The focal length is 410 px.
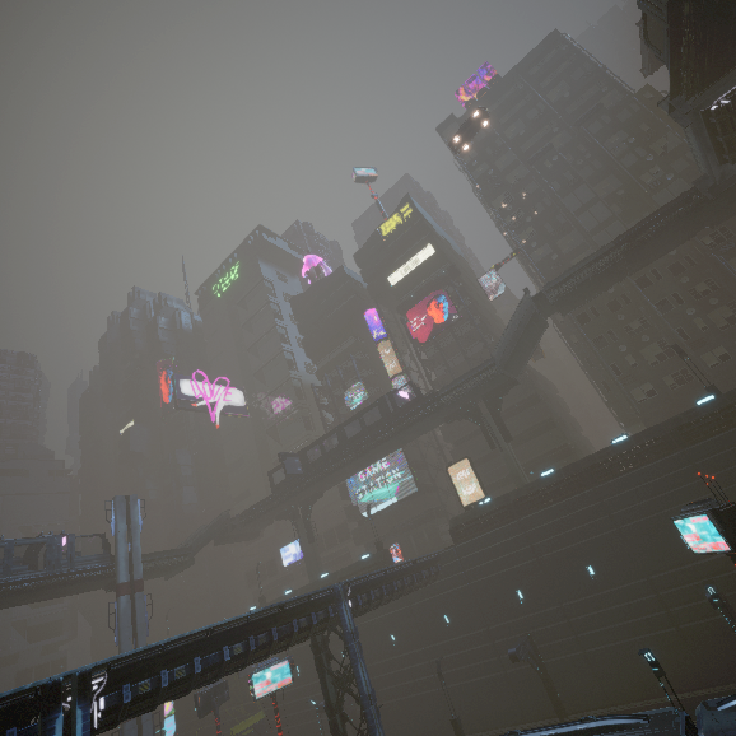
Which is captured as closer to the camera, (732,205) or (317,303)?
(732,205)

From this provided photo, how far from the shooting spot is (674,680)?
24038 mm

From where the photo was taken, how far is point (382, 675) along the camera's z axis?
34.9m

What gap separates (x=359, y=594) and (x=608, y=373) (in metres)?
29.6

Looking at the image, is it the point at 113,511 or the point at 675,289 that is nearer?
the point at 675,289

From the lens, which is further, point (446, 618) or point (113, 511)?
point (113, 511)

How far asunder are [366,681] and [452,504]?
3120cm

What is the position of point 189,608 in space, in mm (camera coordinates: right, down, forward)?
(-32243, 43371, 74920)

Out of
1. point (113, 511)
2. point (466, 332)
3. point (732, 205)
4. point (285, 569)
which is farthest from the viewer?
point (285, 569)

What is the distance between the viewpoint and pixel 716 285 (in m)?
35.6

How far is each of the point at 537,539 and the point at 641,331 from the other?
74.8 feet

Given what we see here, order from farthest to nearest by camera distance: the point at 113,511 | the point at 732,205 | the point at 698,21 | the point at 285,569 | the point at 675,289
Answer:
1. the point at 285,569
2. the point at 113,511
3. the point at 675,289
4. the point at 732,205
5. the point at 698,21

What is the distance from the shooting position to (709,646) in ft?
76.8

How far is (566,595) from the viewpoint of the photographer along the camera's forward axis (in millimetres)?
28241

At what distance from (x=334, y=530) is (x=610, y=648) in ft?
131

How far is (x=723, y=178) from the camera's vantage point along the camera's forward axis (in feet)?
89.6

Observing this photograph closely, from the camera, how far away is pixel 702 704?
21.7 metres

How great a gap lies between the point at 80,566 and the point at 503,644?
1410 inches

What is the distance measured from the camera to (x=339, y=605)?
2366cm

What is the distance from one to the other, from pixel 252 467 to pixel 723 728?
216 ft

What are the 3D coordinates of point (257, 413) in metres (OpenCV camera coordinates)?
(-20.12, 8.24, 75.60)

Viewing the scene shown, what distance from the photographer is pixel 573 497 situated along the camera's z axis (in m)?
29.0

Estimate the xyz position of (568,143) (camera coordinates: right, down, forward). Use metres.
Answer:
(23.31, -26.09, 46.44)
